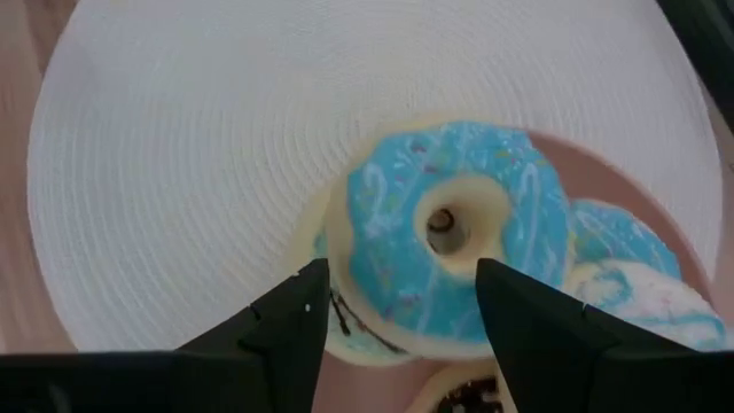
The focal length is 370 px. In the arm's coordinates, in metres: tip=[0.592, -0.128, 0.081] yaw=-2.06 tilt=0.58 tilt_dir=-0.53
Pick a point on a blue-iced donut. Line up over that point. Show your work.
Blue-iced donut: pixel (460, 230)
Where the gripper would land: (403, 272)
Gap right in the image ≈ 0.022 m
Gap up in the image ≈ 0.015 m
Image right, in the arm's axes = (cos(yaw), sin(yaw)) = (cos(-2.06), sin(-2.06)) = (-0.470, -0.883)
Image up, in the arm's axes = (-sin(yaw), cos(yaw)) = (0.883, -0.470)
Move = gap right × image right + gap up × image up = 0.022 × (-0.470, -0.883) + 0.015 × (0.883, -0.470) = (0.003, -0.026) m
Goal = tip + move = (0.592, -0.128) + (0.003, -0.026) = (0.595, -0.154) m
Length of the move = √(0.003² + (-0.026)²) = 0.026 m
Lined up to begin with (within 0.02 m)? 0.026 ≥ 0.02, so no
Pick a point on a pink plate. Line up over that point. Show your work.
Pink plate: pixel (625, 182)
Where the gripper would land: (403, 272)
Gap right in the image ≈ 0.126 m
Gap up in the image ≈ 0.050 m
Image right, in the arm's axes = (cos(yaw), sin(yaw)) = (cos(-2.06), sin(-2.06)) = (-0.470, -0.883)
Image up, in the arm's axes = (-sin(yaw), cos(yaw)) = (0.883, -0.470)
Move = gap right × image right + gap up × image up = 0.126 × (-0.470, -0.883) + 0.050 × (0.883, -0.470) = (-0.015, -0.135) m
Goal = tip + move = (0.592, -0.128) + (-0.015, -0.135) = (0.577, -0.263) m
Length of the move = √((-0.015)² + (-0.135)²) = 0.136 m
Lined up to begin with (within 0.02 m)? 0.136 ≥ 0.02, so no
